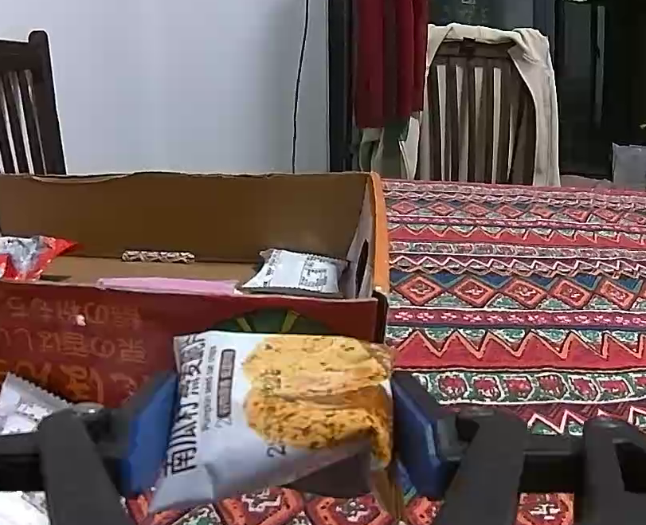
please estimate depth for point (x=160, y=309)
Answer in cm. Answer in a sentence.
That's 20.7 cm.

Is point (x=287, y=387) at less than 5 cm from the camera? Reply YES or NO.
NO

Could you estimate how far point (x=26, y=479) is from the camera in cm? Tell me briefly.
8.2 cm or so.

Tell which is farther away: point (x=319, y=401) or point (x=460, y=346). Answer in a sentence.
It would be point (x=460, y=346).

